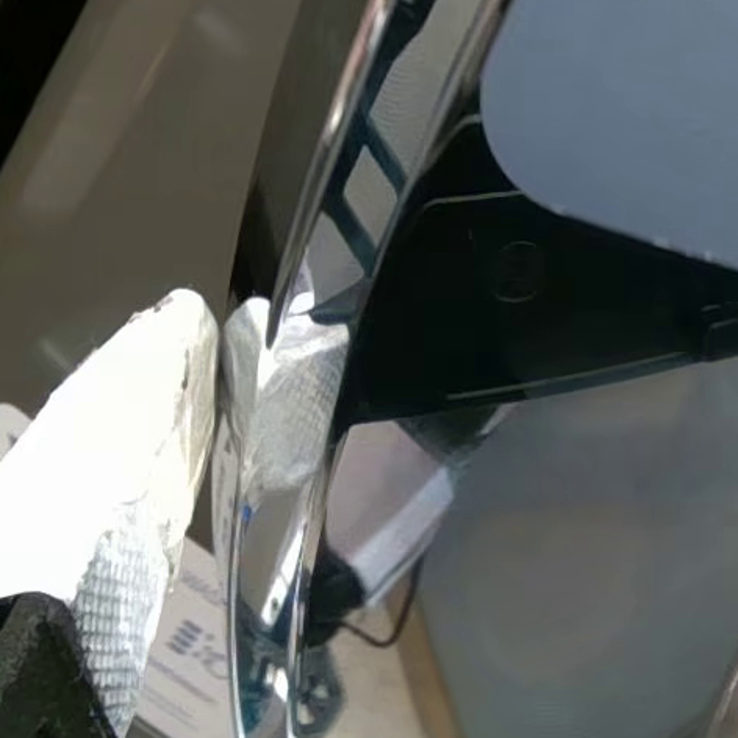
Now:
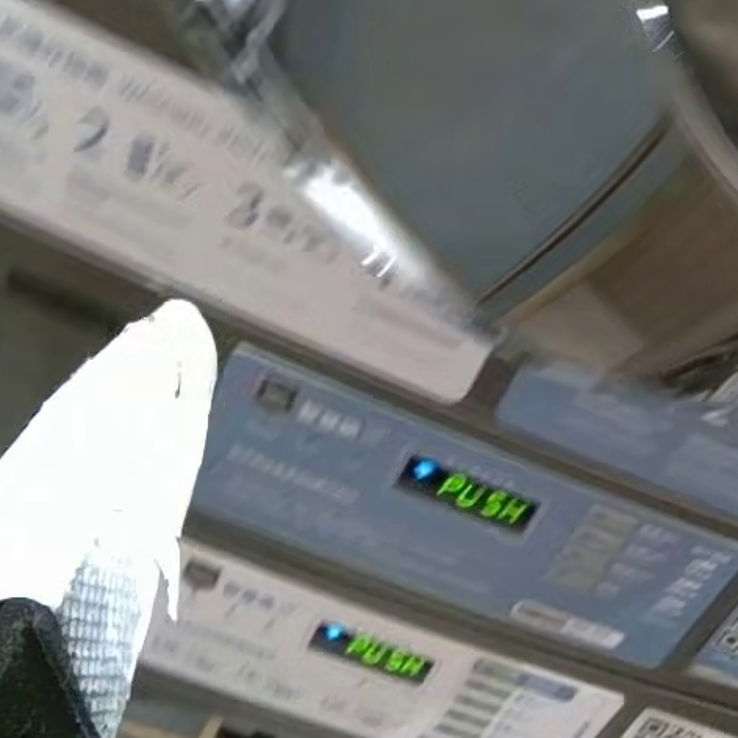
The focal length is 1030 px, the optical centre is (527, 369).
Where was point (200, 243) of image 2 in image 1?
[223, 715]
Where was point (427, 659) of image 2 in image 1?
out of view
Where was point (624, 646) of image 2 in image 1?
out of view
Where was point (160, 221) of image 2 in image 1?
[188, 688]
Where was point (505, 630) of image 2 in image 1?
out of view
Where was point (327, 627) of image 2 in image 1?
out of view
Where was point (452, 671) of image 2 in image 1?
out of view
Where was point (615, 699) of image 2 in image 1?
out of view
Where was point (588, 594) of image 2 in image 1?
out of view
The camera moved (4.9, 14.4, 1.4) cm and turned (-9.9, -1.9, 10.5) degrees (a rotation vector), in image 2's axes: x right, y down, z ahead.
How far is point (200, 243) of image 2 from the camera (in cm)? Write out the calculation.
In image 1: (223, 715)
Lens distortion: small
Without the rotation = (223, 715) rotated by (9.9, 1.9, -10.5) degrees = (321, 568)
Disparity in y = 568 − 243 = 325 px
Pixels from centre = 568 − 369 = 199 px
Depth = (focal length × move down − pixels from centre × move ahead) / disparity = (1030 × 14.4 − 199 × 1.4) / 325 = (14832 − 278.6) / 325 = 14553.4 / 325 = 44.8 cm
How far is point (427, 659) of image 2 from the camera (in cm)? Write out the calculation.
In image 1: out of view, so can't triangulate
Estimated depth ≈ 58.3 cm
